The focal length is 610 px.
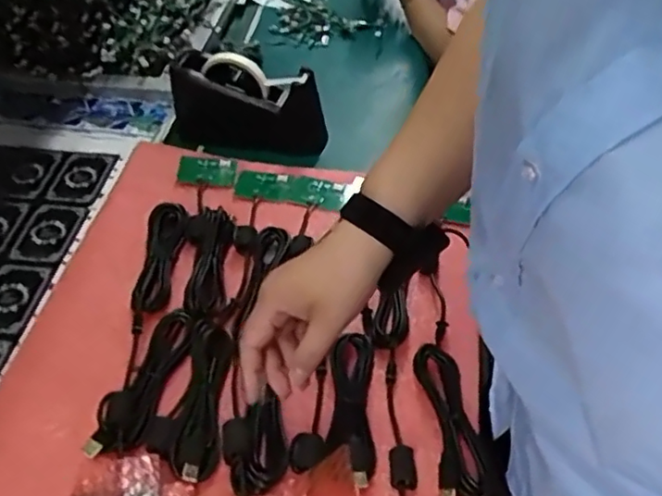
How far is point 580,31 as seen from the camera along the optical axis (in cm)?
22.6

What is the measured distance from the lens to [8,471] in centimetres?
52.0

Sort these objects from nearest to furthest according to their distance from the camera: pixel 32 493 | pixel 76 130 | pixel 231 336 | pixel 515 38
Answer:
1. pixel 515 38
2. pixel 32 493
3. pixel 231 336
4. pixel 76 130

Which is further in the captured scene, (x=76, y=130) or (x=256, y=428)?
(x=76, y=130)

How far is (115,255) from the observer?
0.697 m

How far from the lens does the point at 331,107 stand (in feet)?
2.879

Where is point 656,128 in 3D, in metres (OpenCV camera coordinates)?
(0.109, -0.040, 0.199)

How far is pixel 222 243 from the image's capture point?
2.252 feet

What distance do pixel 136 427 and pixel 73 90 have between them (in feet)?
1.894

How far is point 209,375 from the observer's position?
575 mm

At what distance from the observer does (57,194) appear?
29.88 inches

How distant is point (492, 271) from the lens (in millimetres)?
342

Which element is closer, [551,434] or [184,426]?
[551,434]

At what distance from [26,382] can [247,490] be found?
239 millimetres

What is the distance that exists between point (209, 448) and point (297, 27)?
2.554ft

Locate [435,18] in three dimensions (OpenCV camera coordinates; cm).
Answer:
(17.5, -38.4, 101.7)

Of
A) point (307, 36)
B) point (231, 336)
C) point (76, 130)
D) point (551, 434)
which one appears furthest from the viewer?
point (307, 36)

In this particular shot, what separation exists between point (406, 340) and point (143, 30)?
66.7cm

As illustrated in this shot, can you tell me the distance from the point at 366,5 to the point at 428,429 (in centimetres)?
83.8

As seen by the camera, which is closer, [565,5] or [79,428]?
[565,5]

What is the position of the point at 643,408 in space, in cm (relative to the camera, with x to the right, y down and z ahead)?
(11.4, 5.9, 21.8)

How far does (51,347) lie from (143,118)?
383 mm

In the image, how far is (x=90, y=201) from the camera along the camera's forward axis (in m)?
0.749
